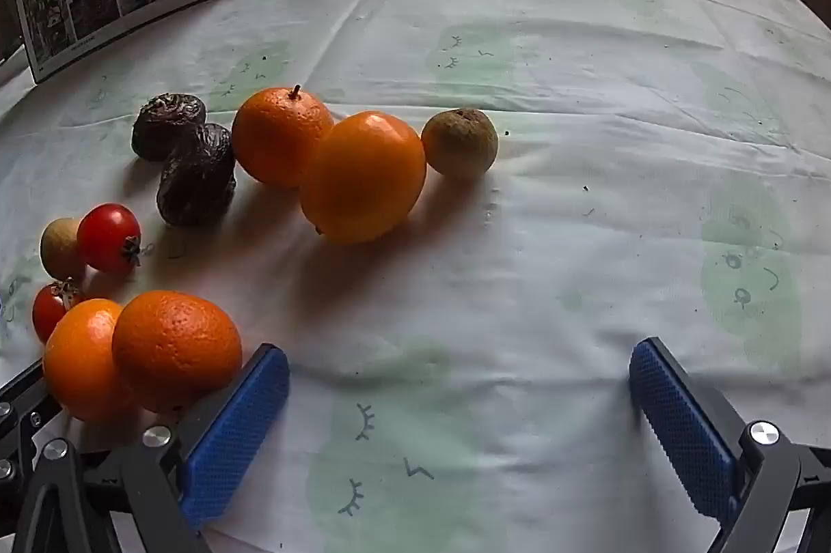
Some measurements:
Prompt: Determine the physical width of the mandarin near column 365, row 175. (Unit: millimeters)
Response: around 34 millimeters

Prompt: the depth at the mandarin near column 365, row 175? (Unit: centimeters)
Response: around 11.9 centimeters

